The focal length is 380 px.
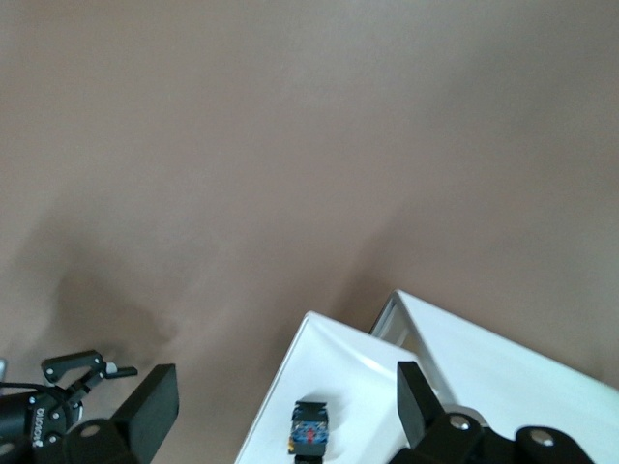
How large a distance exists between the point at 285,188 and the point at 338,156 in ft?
0.256

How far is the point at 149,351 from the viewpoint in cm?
54.2

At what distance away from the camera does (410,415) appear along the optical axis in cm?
12.8

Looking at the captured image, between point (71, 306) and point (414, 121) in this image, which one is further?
point (71, 306)

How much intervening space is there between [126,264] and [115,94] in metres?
0.220

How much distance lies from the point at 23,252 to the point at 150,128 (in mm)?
255

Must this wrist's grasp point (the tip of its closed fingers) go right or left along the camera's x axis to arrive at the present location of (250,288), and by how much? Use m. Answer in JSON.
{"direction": "left", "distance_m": 0.073}

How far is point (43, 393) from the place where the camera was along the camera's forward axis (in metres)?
0.419

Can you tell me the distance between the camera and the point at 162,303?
52.3cm

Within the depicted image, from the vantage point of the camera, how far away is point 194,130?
1.522 feet

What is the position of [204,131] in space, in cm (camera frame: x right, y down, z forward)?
(-13.3, -12.6, 46.4)

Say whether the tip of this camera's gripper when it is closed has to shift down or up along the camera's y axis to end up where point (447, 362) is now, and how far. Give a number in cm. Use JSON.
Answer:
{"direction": "down", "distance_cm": 5.8}

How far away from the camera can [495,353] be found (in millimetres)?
436

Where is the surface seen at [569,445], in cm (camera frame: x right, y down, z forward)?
(6.4, 5.3, 9.3)

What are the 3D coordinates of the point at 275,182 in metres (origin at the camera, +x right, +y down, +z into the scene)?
(-0.047, -0.066, 0.479)

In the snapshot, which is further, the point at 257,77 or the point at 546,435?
the point at 257,77

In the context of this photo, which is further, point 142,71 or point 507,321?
point 507,321

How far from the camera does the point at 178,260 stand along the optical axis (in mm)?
507

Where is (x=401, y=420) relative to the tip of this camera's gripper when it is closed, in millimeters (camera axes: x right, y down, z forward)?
(45, 12, -21)

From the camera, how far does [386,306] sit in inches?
19.48

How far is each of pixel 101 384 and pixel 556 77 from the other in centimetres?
74.1

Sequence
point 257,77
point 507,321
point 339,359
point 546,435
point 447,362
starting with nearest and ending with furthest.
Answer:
point 546,435, point 447,362, point 339,359, point 257,77, point 507,321

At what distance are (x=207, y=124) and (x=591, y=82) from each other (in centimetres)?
46.4

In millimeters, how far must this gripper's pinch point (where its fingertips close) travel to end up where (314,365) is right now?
218

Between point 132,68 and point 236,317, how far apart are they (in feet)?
1.132

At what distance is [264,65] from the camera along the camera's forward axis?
444 millimetres

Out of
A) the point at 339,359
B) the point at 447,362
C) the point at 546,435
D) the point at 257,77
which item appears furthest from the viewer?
the point at 257,77
